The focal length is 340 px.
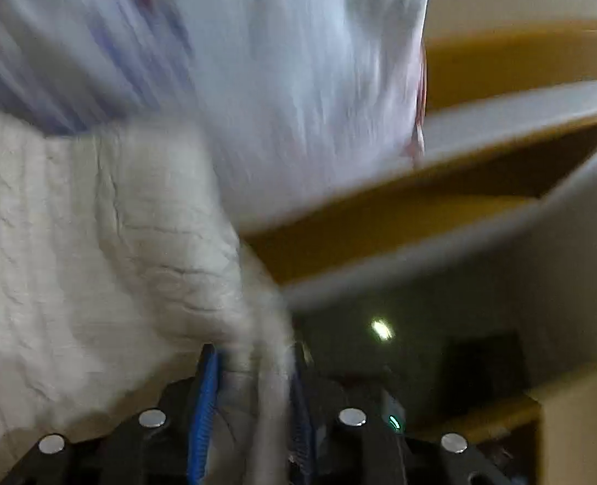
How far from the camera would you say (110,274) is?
14.2 cm

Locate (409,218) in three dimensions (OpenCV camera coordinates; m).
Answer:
(0.702, -0.162, 2.060)

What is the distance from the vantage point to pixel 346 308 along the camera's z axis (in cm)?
283.6

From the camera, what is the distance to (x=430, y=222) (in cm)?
205.6

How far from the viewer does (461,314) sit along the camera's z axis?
8.983ft

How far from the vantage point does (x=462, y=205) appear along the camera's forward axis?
2079 millimetres

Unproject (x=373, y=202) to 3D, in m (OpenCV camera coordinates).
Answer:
(0.472, -0.256, 2.082)

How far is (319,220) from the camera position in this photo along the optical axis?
2069 millimetres

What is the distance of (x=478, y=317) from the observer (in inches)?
107.17

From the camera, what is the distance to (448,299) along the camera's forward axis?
2.743 m

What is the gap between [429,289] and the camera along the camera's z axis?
2.752m

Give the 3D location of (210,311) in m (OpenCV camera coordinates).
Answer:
(-0.035, 0.028, 0.131)
